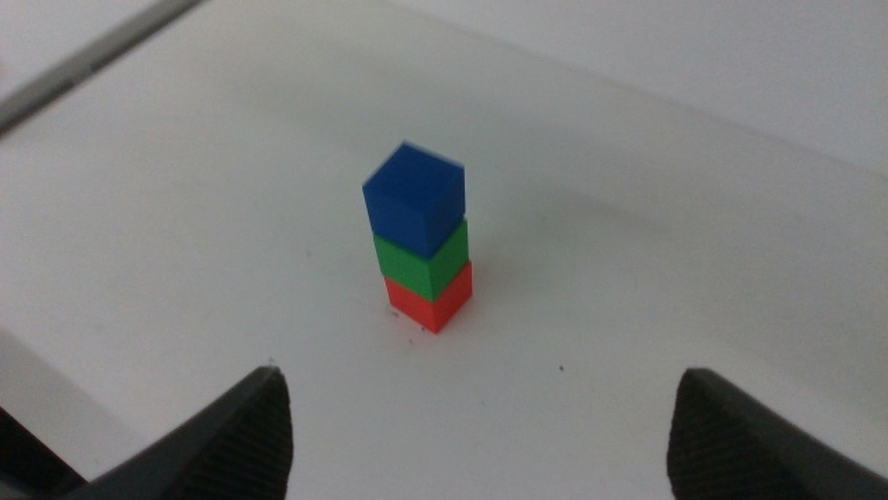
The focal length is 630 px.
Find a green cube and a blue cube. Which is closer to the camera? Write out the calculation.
Green cube: at (423, 275), depth ≈ 45.7 cm
Blue cube: at (414, 189), depth ≈ 40.9 cm
Comparison: 40.9 < 45.7
Closer to the camera: blue cube
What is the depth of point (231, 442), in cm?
9.1
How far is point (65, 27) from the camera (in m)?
0.759
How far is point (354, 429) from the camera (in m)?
0.472
